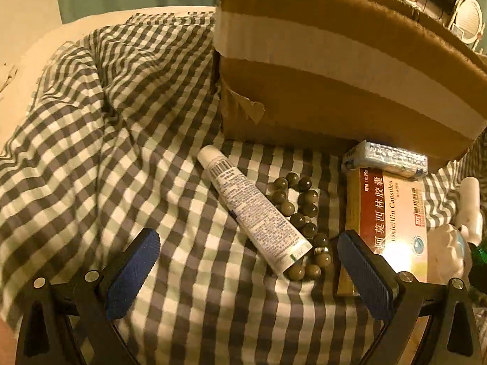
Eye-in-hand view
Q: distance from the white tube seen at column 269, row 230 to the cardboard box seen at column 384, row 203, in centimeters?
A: 9.4 cm.
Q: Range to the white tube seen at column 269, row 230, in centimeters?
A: 14.4 cm.
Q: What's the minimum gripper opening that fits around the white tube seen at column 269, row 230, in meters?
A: 0.027 m.
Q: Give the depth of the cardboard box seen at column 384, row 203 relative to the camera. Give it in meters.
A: 0.145 m.
